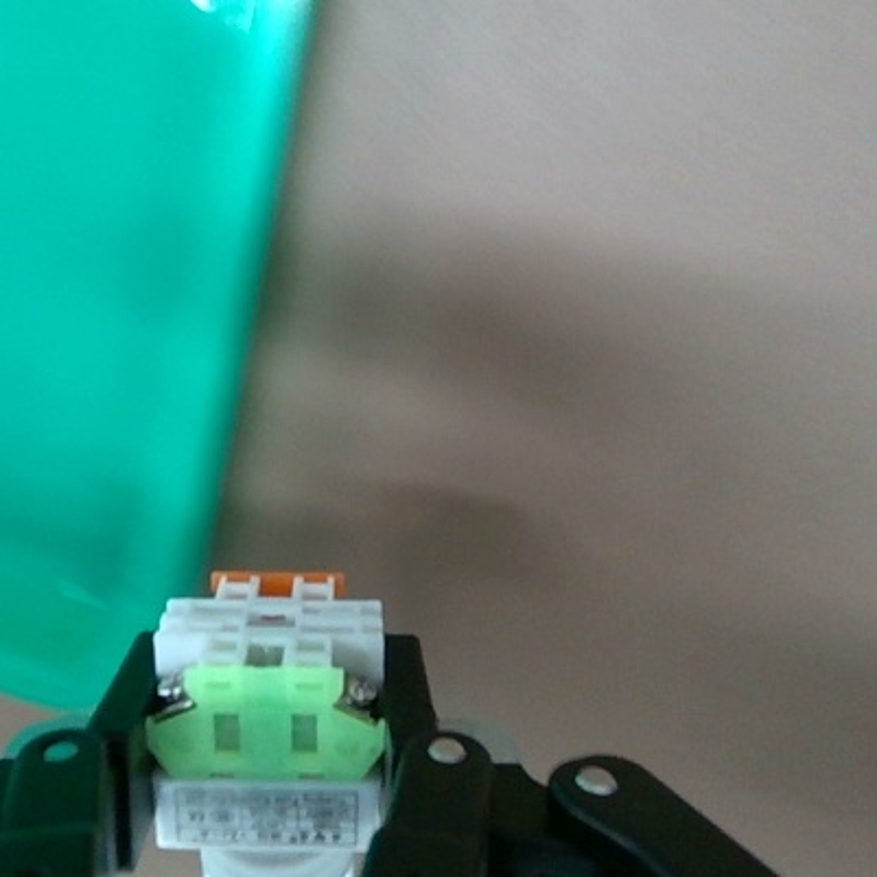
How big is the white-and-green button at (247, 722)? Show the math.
Physical size: about 3.7 cm
Endpoints: (145, 722), (383, 722)
Size in pixels = 383 - 145 = 238 px
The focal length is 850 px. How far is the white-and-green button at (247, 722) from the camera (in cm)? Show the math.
Distance from the camera = focal length * physical size / size in pixels = 850 * 3.7 / 238 = 13.2 cm
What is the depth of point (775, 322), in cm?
23.0
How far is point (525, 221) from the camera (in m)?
0.235
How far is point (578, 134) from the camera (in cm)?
22.7
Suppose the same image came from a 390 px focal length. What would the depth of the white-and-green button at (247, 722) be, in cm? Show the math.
Distance from the camera = focal length * physical size / size in pixels = 390 * 3.7 / 238 = 6.1 cm
